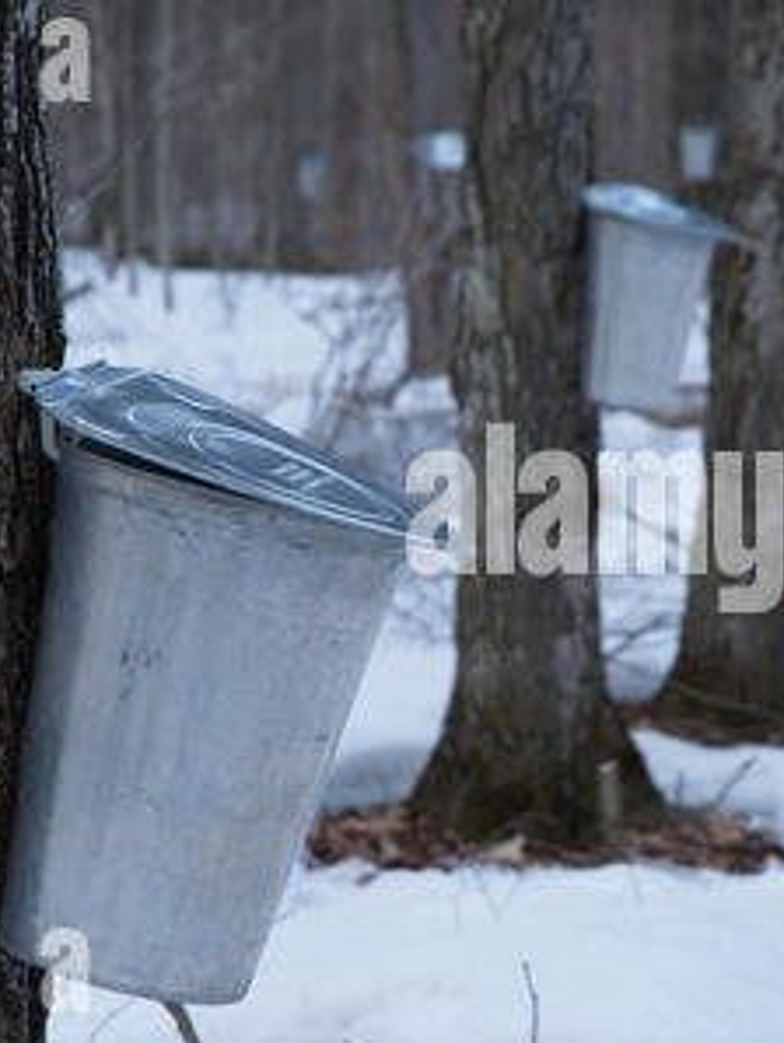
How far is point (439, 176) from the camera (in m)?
15.309
